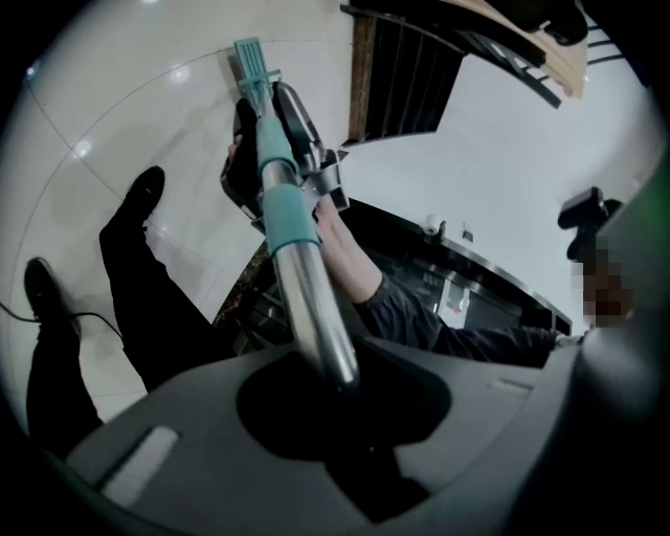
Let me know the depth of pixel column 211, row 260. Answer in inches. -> 22.1 in
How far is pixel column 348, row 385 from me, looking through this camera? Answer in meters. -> 0.071 m
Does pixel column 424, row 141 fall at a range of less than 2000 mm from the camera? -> yes
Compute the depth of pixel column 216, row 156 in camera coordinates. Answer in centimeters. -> 39.9 cm
